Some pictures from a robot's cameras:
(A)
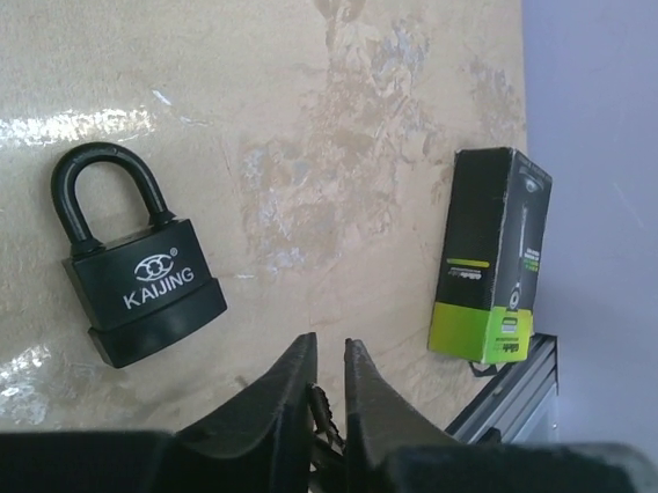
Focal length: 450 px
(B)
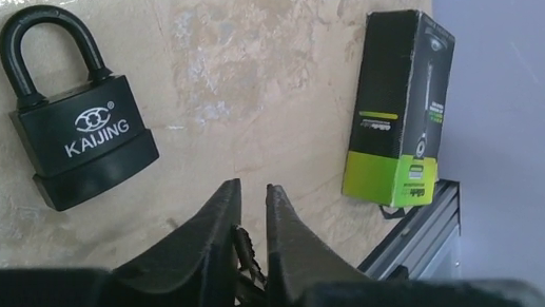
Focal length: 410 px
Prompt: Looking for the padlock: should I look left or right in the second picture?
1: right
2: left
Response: 2

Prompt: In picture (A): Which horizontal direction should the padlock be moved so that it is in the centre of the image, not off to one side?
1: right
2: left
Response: 1

